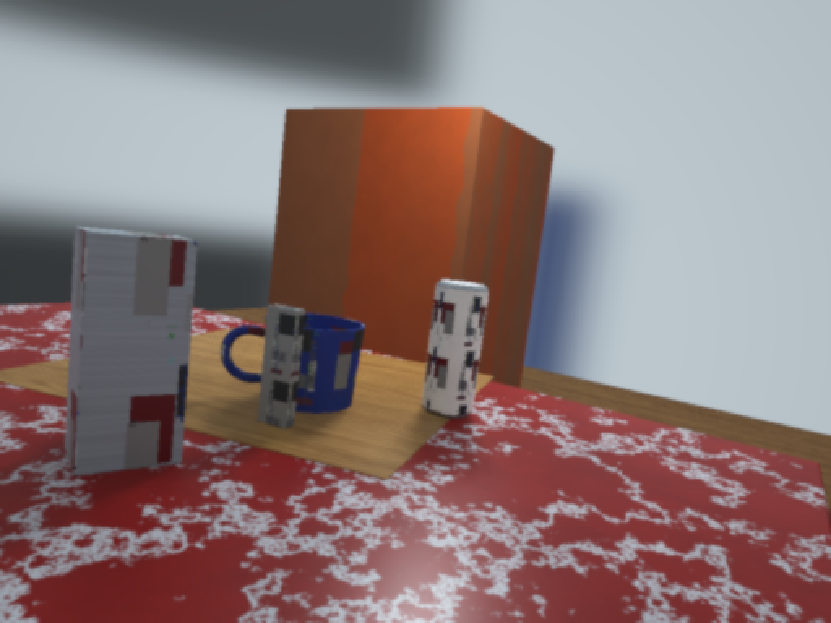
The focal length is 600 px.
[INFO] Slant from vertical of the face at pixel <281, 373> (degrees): 1
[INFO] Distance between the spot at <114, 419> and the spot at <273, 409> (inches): 6
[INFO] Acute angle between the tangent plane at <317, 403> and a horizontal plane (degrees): 86
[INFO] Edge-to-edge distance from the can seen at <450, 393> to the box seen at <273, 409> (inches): 6
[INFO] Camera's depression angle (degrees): 7
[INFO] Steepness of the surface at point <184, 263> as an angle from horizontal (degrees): 90
